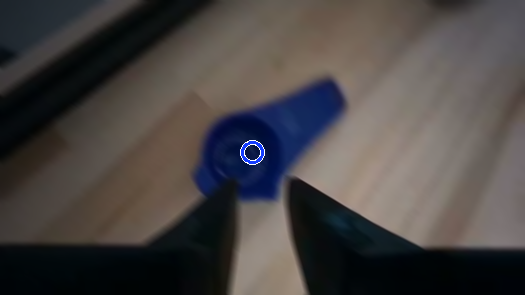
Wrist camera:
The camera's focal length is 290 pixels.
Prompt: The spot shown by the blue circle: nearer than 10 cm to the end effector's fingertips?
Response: Yes

